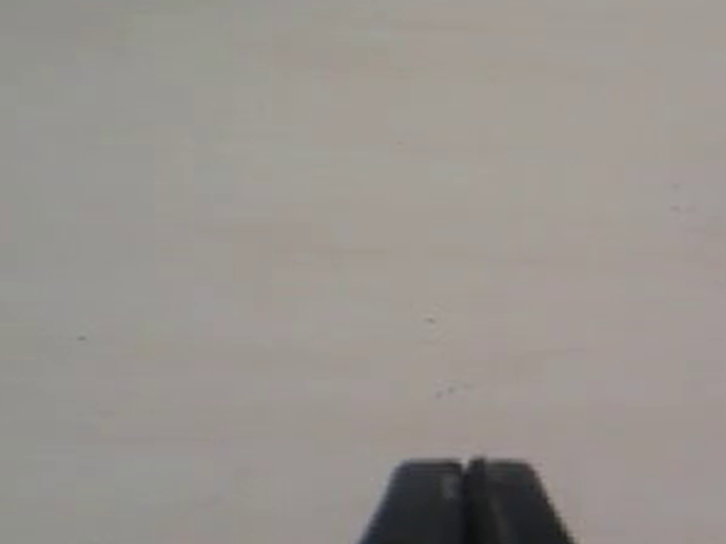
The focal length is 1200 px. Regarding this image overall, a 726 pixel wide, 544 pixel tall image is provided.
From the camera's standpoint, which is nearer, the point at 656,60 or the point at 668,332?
the point at 668,332

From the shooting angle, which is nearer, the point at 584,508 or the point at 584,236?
the point at 584,508

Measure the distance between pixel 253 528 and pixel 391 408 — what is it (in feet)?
0.195

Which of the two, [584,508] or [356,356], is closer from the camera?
[584,508]

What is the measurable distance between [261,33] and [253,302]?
0.203 meters

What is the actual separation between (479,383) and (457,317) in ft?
0.109

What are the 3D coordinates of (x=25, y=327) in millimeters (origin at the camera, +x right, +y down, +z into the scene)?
(-110, 18, 411)

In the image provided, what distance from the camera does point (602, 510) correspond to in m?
0.341

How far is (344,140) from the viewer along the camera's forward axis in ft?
1.639

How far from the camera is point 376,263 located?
433 mm

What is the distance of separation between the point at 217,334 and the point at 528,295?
0.351 ft

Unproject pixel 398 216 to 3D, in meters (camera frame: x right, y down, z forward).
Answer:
(0.013, -0.021, 0.456)

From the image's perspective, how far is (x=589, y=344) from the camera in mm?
397

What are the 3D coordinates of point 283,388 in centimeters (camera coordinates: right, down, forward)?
(-2.5, 3.6, 38.4)

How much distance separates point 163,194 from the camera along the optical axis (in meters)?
0.471

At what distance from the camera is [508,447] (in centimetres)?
36.1

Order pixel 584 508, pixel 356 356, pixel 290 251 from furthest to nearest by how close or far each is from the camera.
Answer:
pixel 290 251
pixel 356 356
pixel 584 508

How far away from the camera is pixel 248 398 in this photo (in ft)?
1.251

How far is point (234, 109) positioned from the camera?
52.2cm

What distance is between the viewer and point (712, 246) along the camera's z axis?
43.8 cm

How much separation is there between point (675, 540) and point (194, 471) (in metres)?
0.138

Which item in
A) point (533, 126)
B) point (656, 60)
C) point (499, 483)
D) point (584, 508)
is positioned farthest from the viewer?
point (656, 60)

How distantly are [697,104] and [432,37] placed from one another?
0.429 feet
